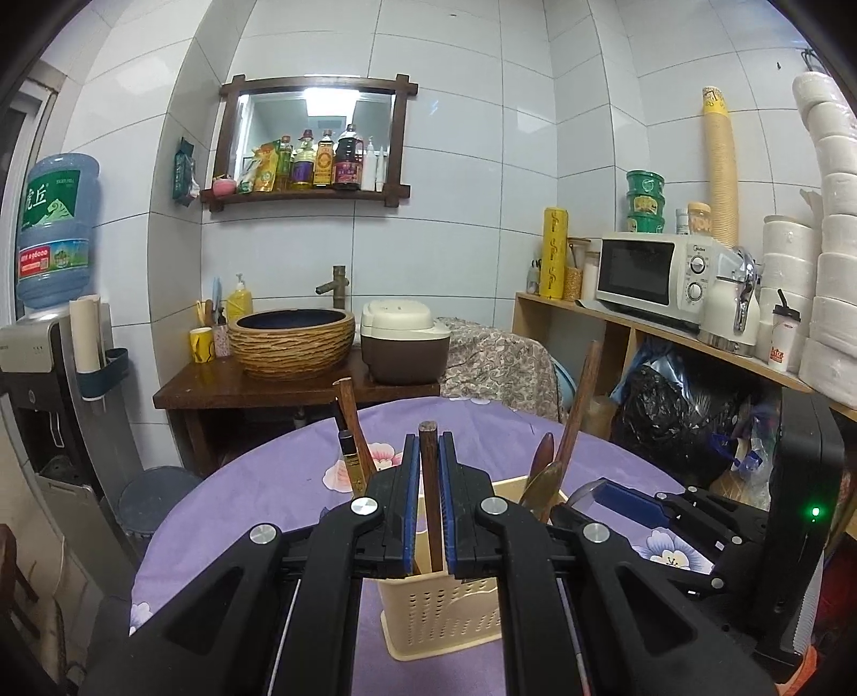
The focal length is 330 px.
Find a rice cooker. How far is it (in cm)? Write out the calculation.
Pixel: (402, 348)
Edges: (361, 342), (449, 342)
Apparent size = 449 − 361 = 88 px
Actual size ≈ 21.9 cm
Distance from the camera = focal length × actual size ÷ apparent size = 330 × 21.9 ÷ 88 = 82.1 cm
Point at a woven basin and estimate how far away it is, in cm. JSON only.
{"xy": [292, 340], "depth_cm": 74.5}
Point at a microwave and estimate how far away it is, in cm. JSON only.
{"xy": [651, 276], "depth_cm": 78.8}
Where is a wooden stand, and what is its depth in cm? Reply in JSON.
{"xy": [241, 388], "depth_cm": 73.7}
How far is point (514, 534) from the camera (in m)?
0.065
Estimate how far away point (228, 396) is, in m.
0.699
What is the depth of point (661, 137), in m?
0.873
